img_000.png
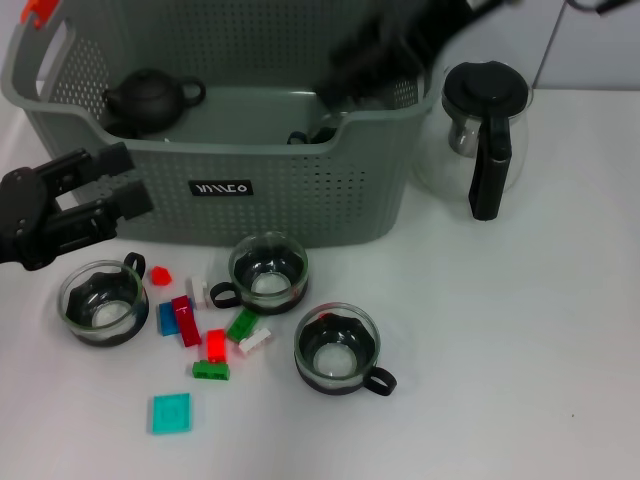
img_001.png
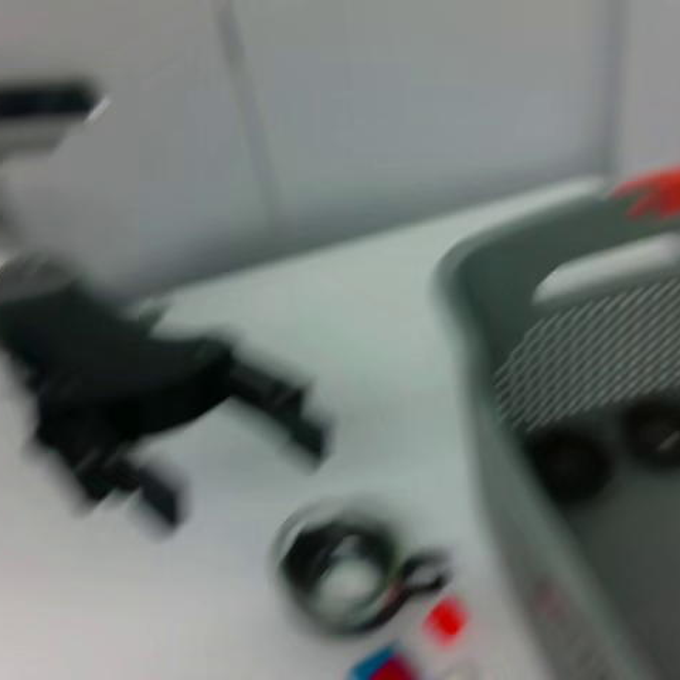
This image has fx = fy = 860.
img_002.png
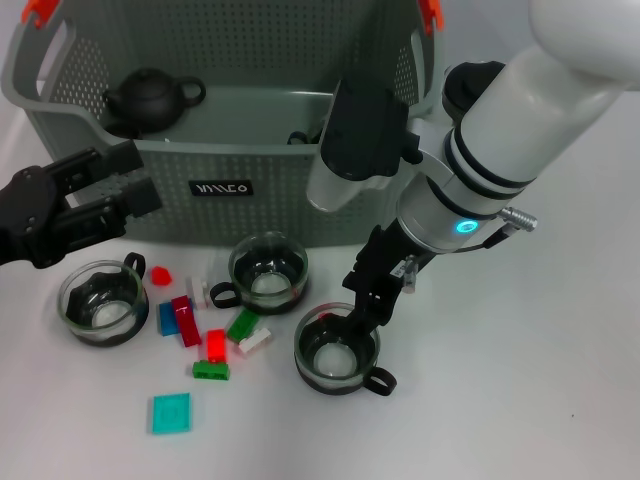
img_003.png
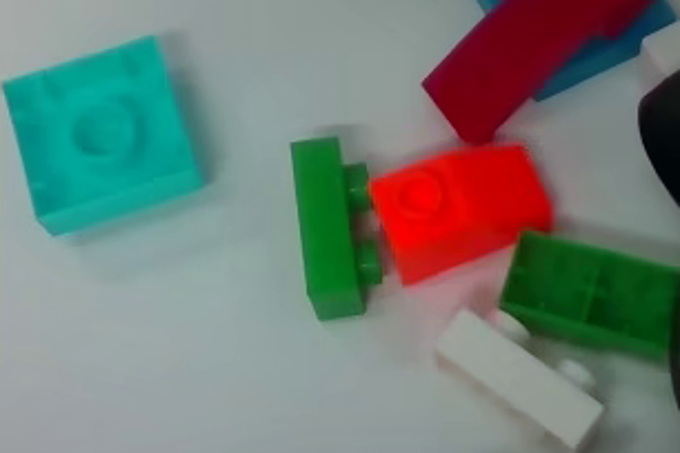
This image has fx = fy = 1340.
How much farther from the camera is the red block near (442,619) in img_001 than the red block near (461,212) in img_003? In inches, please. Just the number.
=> 9.5
